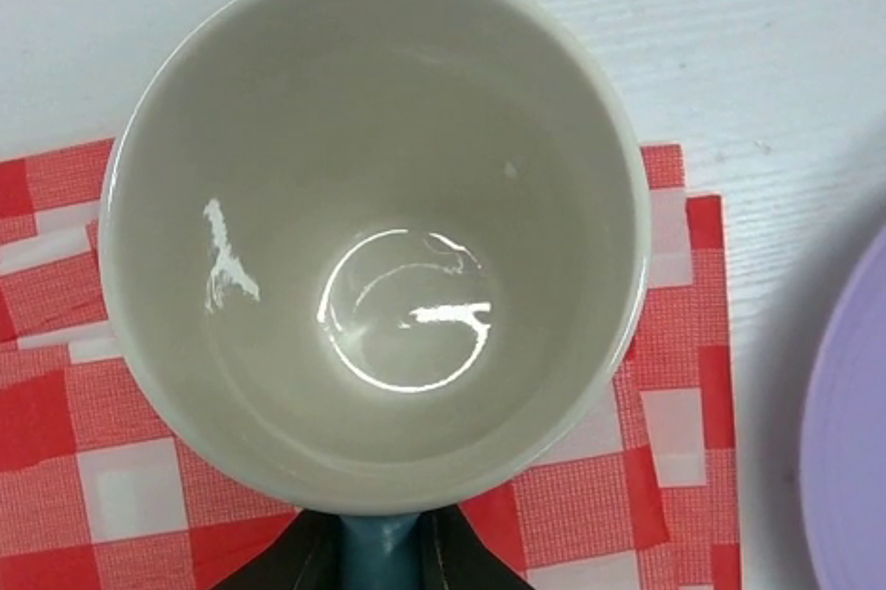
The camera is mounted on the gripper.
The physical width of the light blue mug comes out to 0.079 metres.
